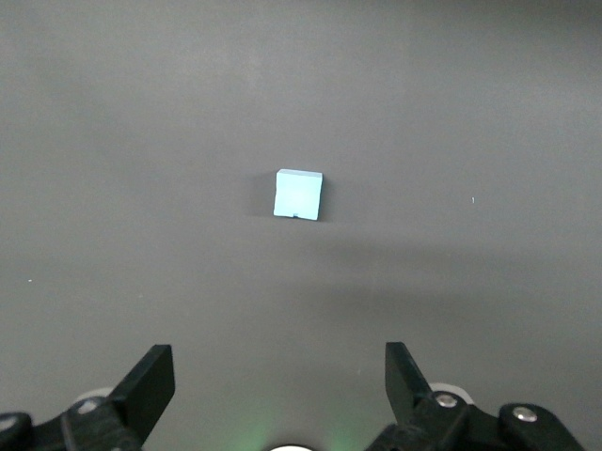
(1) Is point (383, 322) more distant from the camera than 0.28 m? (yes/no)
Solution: yes
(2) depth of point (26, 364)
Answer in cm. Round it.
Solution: Approximately 64 cm.
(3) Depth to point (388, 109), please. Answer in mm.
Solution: Depth: 521 mm.
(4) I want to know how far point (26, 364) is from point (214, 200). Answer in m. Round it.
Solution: Roughly 0.46 m.
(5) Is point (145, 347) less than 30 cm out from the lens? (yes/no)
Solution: no
